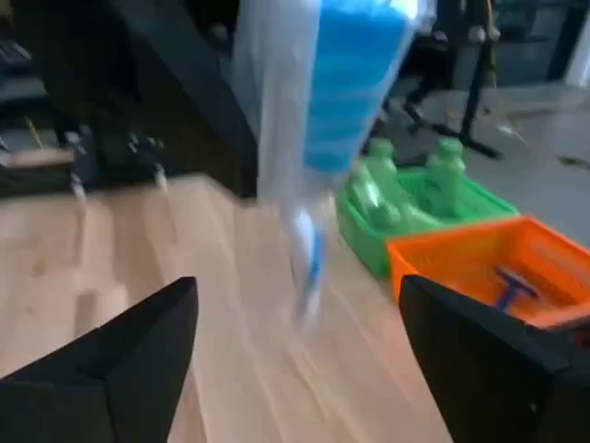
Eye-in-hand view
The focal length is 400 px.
| the wrapped toothbrush seen at <334, 85> depth (from camera) | 5.5cm |
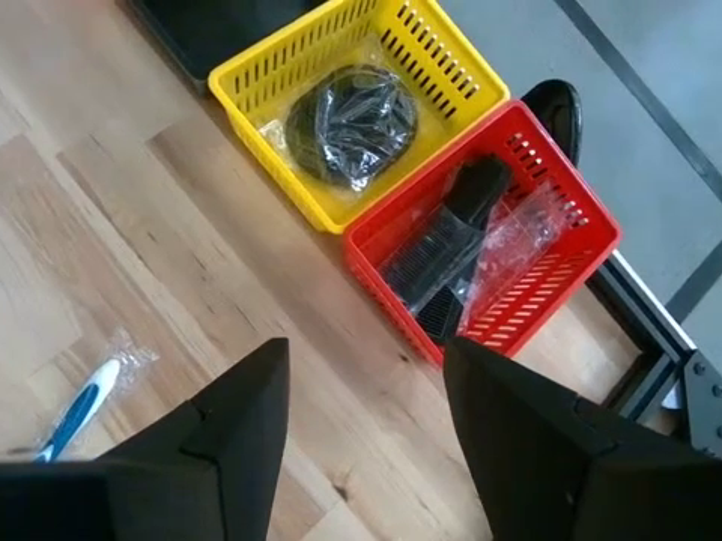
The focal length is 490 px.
| the yellow bin seen at <342, 104> depth (from camera) | 31.3cm |
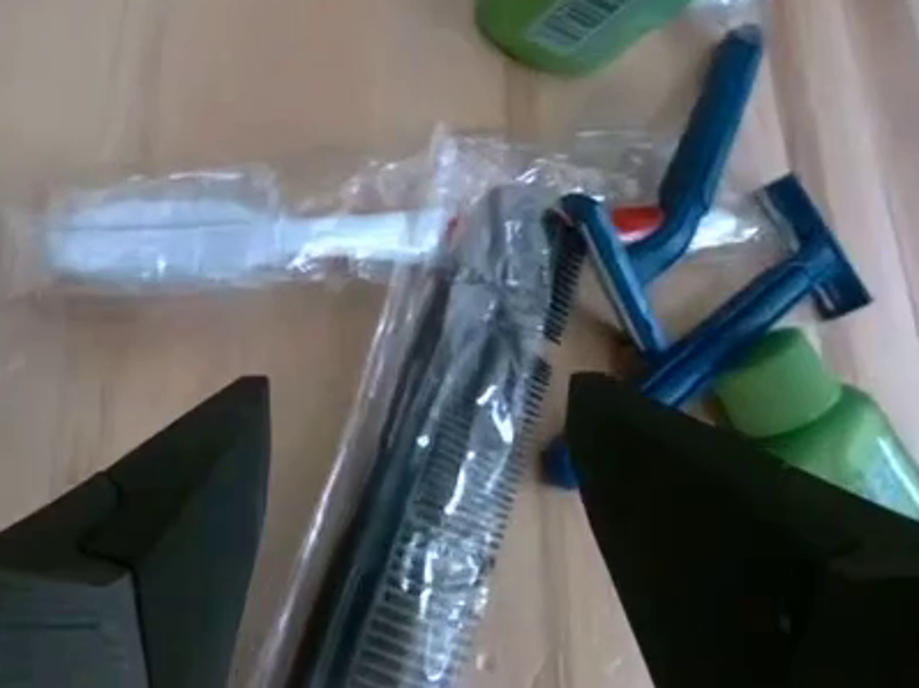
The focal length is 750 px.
| the wrapped black comb seen at <451, 432> depth (from camera) | 12.8cm |
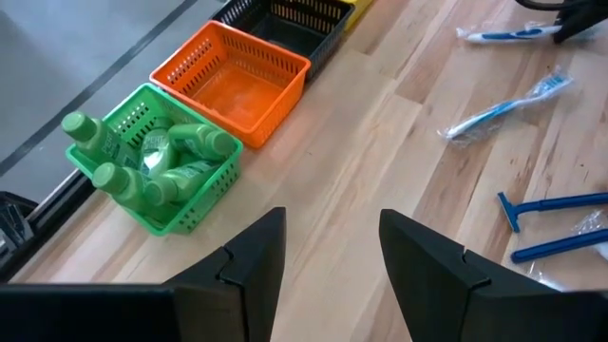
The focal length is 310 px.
| the orange bin seen at <233, 80> depth (from camera) | 40.6cm |
